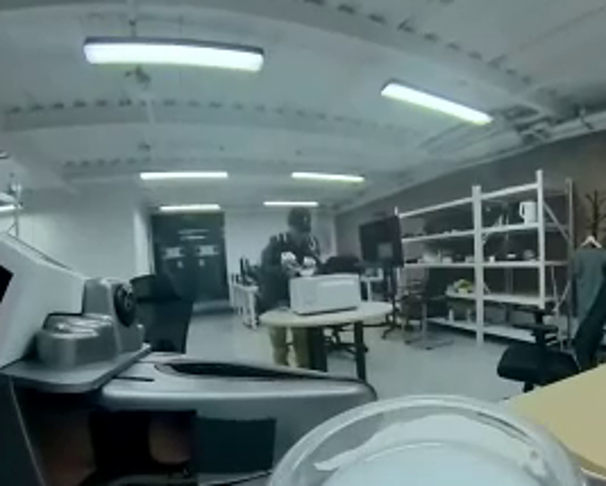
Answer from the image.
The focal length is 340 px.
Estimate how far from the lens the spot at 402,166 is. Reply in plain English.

Roughly 5.62 m from the viewpoint.

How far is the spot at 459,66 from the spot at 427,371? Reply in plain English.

The distance is about 2.76 m.

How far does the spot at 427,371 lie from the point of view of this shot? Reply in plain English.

The spot at 427,371 sits about 2.96 m away.

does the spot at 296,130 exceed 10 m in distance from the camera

No

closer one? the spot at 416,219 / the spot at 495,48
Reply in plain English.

I'd say the spot at 495,48.

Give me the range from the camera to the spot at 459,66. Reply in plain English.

Somewhere near 2.57 m.

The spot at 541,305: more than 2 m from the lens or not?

Yes

